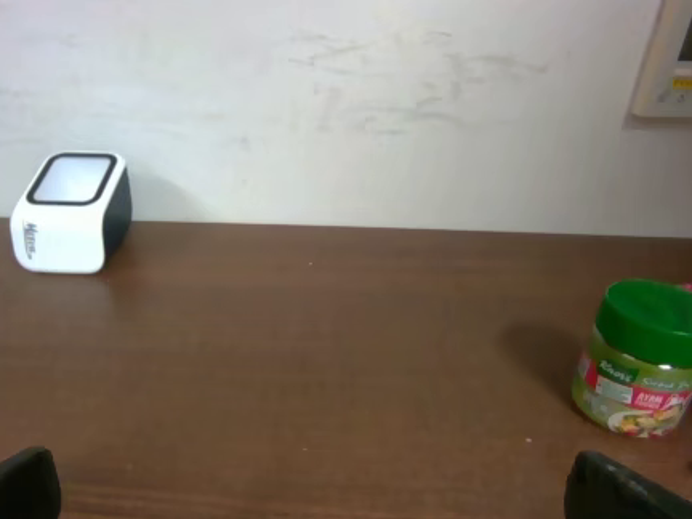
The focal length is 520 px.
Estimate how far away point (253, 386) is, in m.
0.371
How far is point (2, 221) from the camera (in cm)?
62.1
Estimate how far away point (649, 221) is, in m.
0.615
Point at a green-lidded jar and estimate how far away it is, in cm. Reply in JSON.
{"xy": [657, 333], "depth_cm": 29.5}
